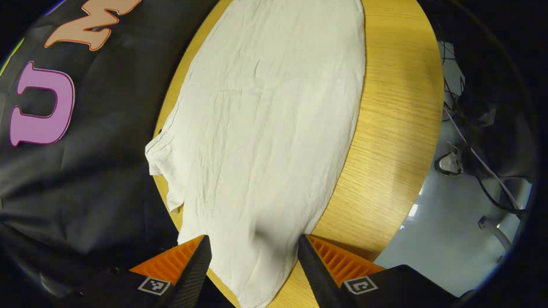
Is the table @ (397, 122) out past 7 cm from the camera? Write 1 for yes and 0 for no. 1
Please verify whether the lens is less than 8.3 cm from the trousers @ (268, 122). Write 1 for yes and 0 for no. 0
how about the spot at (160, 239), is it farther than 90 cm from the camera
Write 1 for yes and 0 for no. 0
